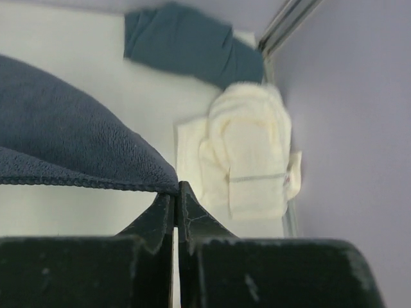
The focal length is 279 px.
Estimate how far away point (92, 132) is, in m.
0.162
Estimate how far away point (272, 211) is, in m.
0.473
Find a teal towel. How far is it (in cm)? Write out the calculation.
Pixel: (190, 42)
Endpoints: (125, 23), (262, 65)
Apparent span = sqrt((262 - 125)^2 + (65 - 23)^2) = 143 px
Real span ≈ 26.2 cm
Distance = focal length * real span / apparent span = 279 * 26.2 / 143 = 51.1 cm
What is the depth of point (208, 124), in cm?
47.5
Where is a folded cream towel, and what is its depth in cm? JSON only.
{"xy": [244, 154], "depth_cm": 46.3}
